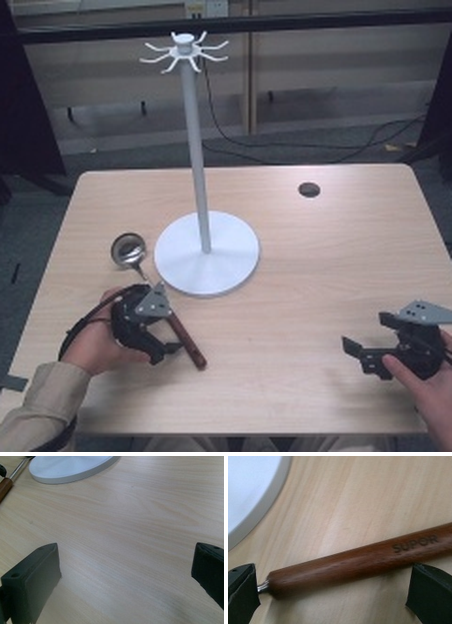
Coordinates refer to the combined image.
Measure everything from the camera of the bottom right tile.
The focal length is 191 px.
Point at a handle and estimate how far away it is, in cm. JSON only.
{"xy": [373, 558], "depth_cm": 10.4}
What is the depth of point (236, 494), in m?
0.13
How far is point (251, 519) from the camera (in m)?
0.13
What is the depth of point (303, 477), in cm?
13.9
